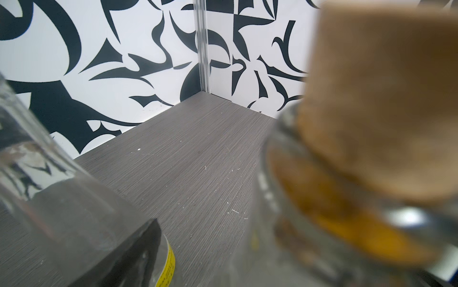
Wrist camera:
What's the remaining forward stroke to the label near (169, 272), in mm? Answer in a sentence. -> Depth-wise, along the approach, the label near (169, 272) lies in front of the fingers by 36 mm.
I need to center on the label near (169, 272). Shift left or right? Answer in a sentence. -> To line up with the label near (169, 272), the gripper must shift left.
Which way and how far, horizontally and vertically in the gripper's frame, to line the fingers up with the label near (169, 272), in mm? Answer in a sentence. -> The in-plane displacement from the gripper axis to the label near (169, 272) amounts to 74 mm to the left and 124 mm down.
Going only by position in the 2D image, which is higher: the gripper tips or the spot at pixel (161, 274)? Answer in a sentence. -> In the 2D image, the gripper tips appear higher than the spot at pixel (161, 274).
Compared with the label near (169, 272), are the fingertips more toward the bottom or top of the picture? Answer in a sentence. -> The fingertips are nearer the top of the picture than the label near (169, 272).
